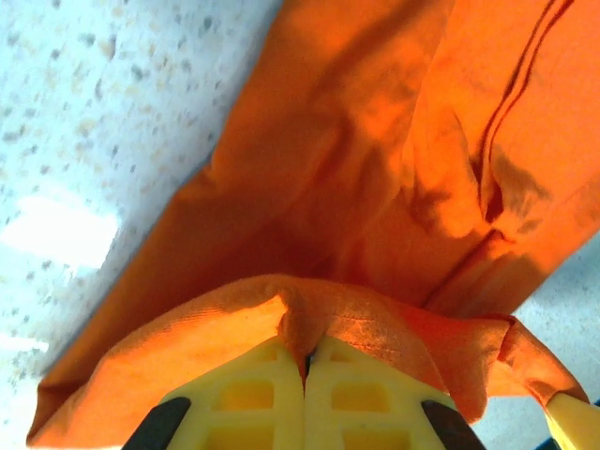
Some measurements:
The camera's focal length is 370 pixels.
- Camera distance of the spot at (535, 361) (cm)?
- 21.6 cm
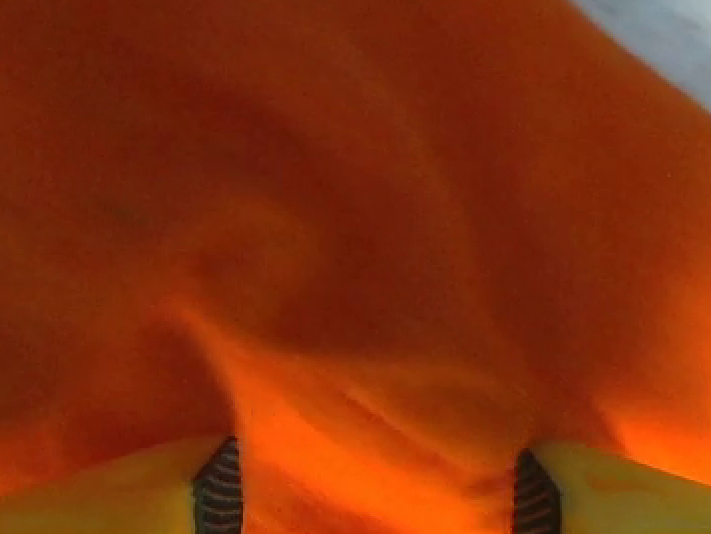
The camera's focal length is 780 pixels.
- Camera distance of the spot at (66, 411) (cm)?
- 9.2 cm
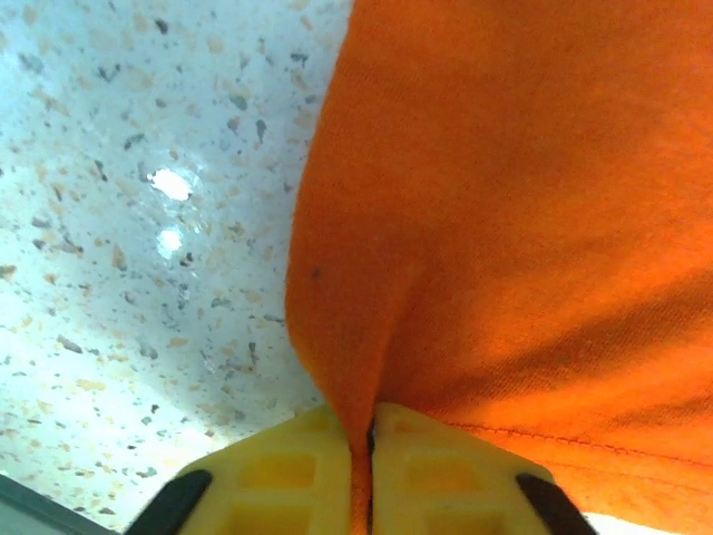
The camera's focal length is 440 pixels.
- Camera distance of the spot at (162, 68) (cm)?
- 6.7 cm
